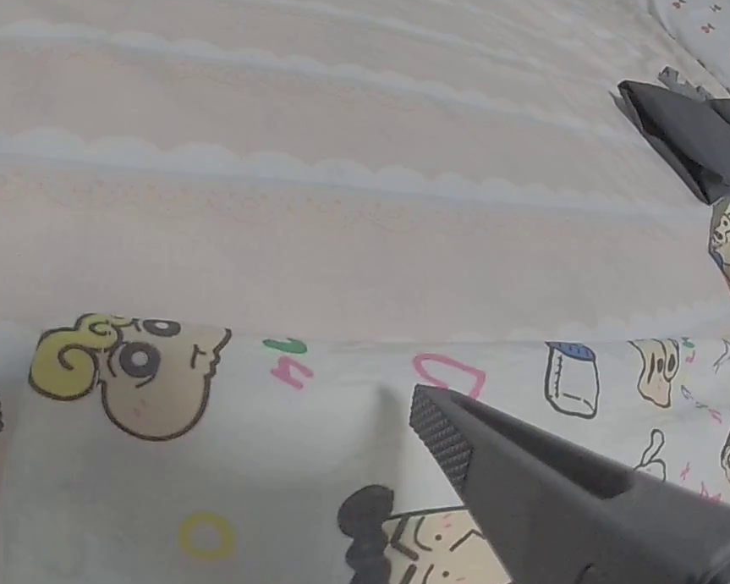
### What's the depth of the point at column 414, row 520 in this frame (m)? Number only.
0.116

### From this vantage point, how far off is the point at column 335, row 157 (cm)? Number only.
18.0

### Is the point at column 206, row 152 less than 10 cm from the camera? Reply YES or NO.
NO

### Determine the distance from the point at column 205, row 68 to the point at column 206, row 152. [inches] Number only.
2.2

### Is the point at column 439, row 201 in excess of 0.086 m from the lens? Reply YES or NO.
YES

